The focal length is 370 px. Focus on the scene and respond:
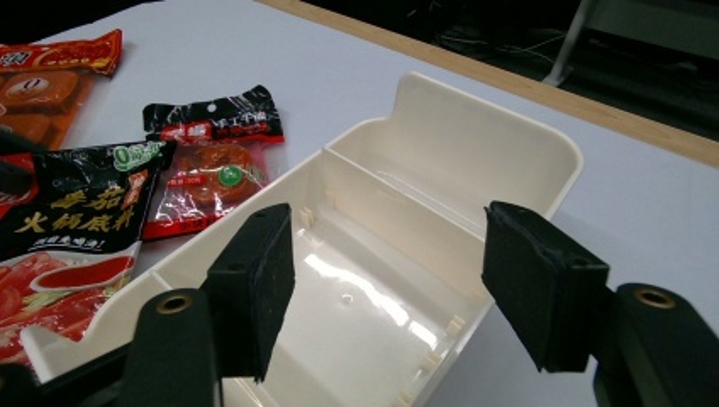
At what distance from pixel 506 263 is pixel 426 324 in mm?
145

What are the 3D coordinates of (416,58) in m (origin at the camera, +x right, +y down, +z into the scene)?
(0.069, -0.175, 0.445)

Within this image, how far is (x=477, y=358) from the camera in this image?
0.694ft

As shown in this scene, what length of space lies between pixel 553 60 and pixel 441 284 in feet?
6.17

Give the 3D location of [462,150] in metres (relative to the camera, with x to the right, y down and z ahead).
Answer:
(0.068, -0.035, 0.244)

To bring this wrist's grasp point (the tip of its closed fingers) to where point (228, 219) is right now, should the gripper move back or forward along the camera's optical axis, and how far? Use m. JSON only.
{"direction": "forward", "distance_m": 0.097}

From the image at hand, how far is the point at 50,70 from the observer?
38.7 centimetres

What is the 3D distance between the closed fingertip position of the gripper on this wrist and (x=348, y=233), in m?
0.15

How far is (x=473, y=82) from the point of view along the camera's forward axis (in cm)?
40.2

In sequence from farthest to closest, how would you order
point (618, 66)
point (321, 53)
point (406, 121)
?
point (618, 66)
point (321, 53)
point (406, 121)

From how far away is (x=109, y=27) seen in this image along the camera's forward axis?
0.49 meters

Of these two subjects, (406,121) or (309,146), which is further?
(309,146)

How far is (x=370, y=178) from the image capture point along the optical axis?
224 mm

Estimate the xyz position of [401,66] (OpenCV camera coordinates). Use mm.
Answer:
(48, -155, 419)

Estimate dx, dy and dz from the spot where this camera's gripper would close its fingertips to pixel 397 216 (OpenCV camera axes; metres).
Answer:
(0.015, 0.001, 0.114)

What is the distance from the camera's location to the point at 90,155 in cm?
28.2

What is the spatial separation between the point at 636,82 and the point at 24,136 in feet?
6.76

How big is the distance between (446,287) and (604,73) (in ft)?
6.23

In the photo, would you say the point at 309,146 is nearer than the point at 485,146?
No

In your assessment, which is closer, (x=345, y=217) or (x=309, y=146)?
(x=345, y=217)

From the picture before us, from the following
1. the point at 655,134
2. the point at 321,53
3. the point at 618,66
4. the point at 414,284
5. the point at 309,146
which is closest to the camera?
the point at 414,284

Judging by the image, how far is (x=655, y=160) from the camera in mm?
322

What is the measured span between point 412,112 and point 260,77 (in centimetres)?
22.7

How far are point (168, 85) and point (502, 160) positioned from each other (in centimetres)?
35.4

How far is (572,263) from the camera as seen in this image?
0.07 metres

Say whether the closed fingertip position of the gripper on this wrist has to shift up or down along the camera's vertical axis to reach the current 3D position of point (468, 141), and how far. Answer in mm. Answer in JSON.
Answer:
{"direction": "up", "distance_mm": 46}

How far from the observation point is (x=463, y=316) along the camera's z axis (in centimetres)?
22.1
